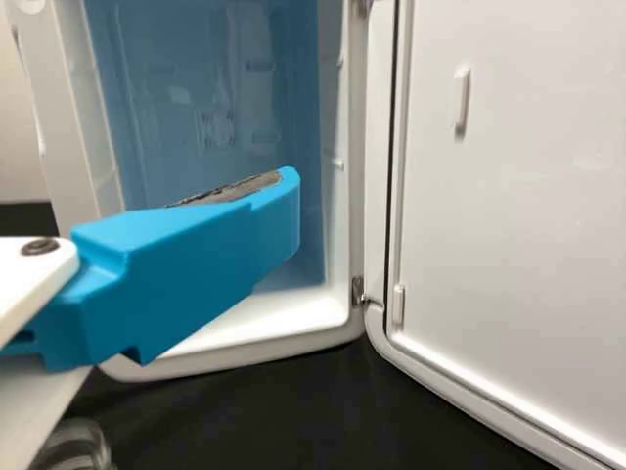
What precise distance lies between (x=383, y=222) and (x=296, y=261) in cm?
20.5

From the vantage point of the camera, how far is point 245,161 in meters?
0.559

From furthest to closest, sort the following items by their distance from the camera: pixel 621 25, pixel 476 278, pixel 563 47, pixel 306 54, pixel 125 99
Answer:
pixel 125 99
pixel 306 54
pixel 476 278
pixel 563 47
pixel 621 25

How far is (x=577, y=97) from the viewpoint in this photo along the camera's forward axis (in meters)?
0.235

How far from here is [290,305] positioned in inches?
18.43

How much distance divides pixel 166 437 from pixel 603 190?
1.149 feet

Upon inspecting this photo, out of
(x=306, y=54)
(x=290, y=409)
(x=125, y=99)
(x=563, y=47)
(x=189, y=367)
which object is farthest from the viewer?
(x=125, y=99)

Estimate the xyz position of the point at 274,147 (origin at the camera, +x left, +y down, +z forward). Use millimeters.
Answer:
(46, -116, 560)

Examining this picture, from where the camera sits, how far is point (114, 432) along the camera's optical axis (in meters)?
0.353

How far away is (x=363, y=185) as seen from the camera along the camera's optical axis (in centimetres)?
37.9

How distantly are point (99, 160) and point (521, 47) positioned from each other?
321mm

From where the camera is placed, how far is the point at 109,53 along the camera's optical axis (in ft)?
1.542

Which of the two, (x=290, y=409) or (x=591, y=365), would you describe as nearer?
(x=591, y=365)

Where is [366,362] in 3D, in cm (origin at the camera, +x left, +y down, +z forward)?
(-5.5, 12.3, 41.2)

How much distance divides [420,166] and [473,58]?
0.272 feet

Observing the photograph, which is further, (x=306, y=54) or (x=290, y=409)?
(x=306, y=54)

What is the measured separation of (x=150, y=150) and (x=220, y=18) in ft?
0.583

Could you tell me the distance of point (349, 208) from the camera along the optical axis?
39.0 cm

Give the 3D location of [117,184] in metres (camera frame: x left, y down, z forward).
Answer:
(0.185, -0.050, 0.414)

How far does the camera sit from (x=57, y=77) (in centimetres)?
30.4

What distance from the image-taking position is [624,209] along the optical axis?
0.230m

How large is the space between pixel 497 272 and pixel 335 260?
18.3 cm
